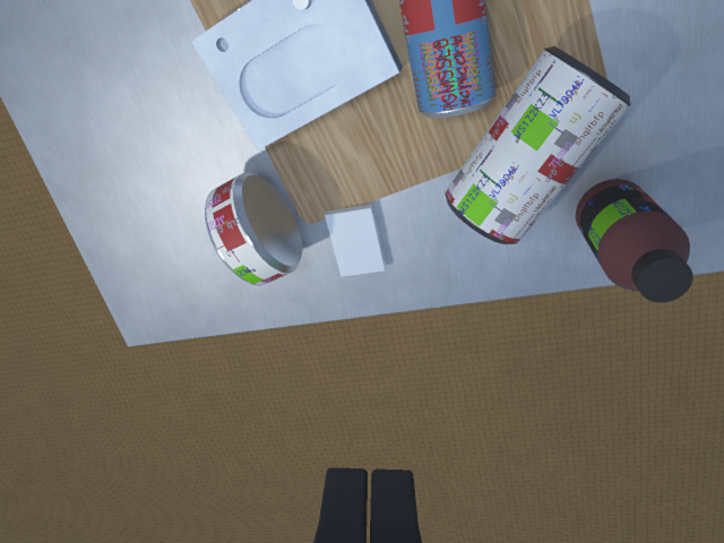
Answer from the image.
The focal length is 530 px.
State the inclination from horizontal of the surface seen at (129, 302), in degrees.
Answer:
0
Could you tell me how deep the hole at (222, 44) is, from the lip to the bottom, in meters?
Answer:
0.008
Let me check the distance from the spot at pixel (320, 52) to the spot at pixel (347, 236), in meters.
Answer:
0.146
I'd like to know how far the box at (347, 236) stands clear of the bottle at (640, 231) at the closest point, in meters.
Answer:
0.158
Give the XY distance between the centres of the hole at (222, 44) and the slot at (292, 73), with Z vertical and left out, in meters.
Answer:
0.051
